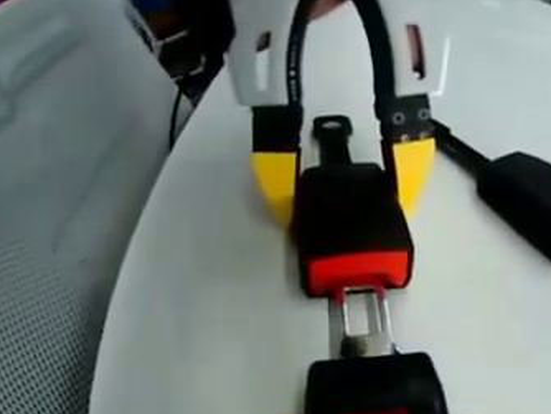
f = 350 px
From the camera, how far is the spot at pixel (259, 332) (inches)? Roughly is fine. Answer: 6 inches
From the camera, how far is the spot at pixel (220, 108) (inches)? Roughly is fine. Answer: 12 inches
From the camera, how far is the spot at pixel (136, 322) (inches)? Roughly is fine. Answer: 6 inches
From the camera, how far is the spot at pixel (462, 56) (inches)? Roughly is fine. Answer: 14 inches
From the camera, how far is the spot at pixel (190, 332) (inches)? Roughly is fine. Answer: 6 inches
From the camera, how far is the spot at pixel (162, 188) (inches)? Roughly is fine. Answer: 9 inches
